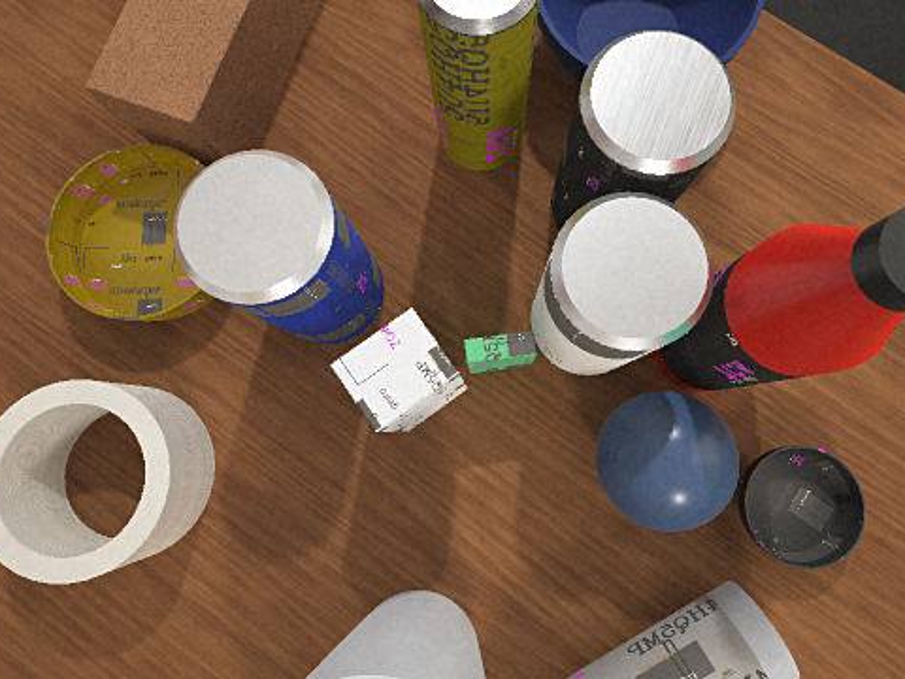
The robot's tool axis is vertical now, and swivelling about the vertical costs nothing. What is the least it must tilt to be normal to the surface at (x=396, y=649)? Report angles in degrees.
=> 87
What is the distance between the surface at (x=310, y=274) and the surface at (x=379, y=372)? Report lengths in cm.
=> 4.9
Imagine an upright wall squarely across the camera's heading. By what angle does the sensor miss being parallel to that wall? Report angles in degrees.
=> 81
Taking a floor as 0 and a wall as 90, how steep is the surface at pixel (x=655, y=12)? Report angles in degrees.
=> 1
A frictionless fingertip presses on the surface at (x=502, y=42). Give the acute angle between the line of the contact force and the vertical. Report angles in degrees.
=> 90
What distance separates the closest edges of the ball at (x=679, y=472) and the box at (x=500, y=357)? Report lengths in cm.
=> 5.0
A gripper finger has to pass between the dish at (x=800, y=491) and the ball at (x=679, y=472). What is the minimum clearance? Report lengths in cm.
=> 1.8
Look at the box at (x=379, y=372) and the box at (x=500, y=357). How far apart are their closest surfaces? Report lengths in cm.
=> 0.7
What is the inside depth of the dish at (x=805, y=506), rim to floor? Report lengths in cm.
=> 1.8
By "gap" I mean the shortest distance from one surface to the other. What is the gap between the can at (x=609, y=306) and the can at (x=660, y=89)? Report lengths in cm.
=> 0.9
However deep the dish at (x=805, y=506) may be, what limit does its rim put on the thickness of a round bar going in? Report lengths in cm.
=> 6.3
